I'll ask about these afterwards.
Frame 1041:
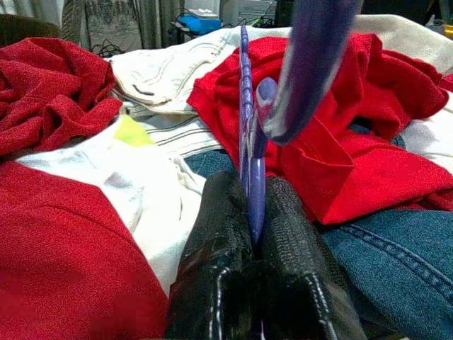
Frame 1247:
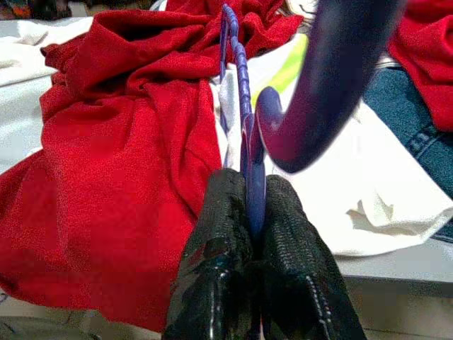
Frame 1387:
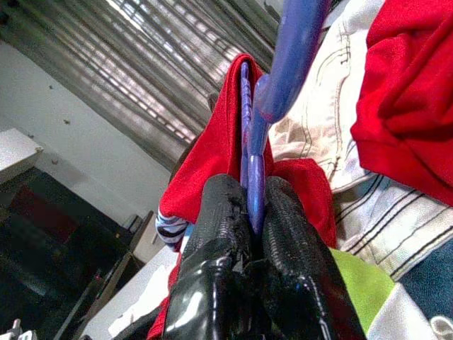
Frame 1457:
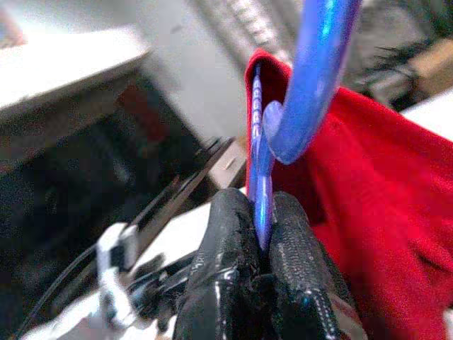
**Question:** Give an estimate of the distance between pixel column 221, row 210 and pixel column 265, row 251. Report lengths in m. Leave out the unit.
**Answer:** 0.015

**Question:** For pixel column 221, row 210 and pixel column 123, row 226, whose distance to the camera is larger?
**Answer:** pixel column 123, row 226

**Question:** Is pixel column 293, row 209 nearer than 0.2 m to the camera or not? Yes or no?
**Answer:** Yes.

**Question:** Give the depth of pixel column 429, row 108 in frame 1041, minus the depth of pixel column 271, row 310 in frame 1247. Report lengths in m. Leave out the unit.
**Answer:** 0.199

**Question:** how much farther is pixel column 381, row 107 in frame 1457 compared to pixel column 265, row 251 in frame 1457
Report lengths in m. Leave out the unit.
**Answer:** 0.103

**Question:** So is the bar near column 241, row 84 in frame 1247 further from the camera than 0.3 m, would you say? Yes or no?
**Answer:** No.

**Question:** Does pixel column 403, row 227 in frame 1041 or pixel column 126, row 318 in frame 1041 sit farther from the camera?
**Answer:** pixel column 403, row 227 in frame 1041

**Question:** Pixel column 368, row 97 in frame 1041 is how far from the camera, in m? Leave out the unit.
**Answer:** 0.217

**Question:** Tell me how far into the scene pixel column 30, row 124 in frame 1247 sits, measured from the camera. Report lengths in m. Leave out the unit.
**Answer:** 0.302

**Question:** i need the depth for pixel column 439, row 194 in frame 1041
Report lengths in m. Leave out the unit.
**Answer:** 0.179

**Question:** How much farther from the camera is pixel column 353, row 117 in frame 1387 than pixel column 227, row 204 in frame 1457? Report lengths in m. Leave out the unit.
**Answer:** 0.178

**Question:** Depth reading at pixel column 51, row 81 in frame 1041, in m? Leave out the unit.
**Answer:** 0.235

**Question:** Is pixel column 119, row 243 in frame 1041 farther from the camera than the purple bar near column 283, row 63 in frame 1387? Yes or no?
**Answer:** Yes.

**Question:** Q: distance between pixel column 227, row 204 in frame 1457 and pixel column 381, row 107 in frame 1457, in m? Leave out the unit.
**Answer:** 0.145

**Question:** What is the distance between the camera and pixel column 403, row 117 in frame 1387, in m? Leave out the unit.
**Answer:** 0.154

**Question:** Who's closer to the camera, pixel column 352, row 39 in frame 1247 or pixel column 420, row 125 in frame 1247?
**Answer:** pixel column 352, row 39 in frame 1247

